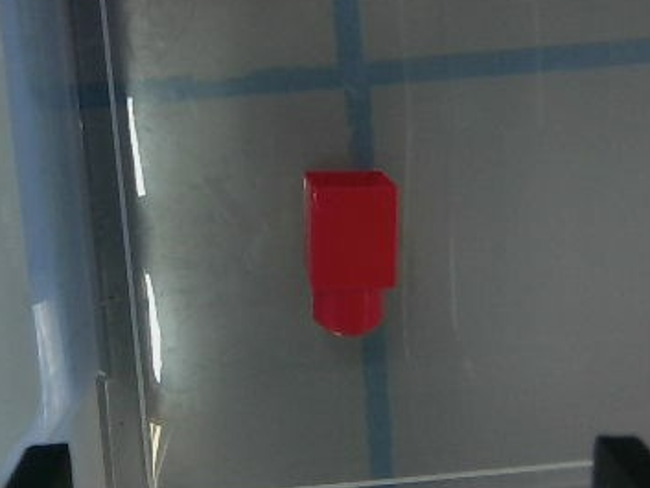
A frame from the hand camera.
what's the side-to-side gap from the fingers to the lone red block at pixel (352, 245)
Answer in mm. 19mm to the right.
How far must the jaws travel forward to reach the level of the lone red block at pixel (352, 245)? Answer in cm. Something like 14.2cm.
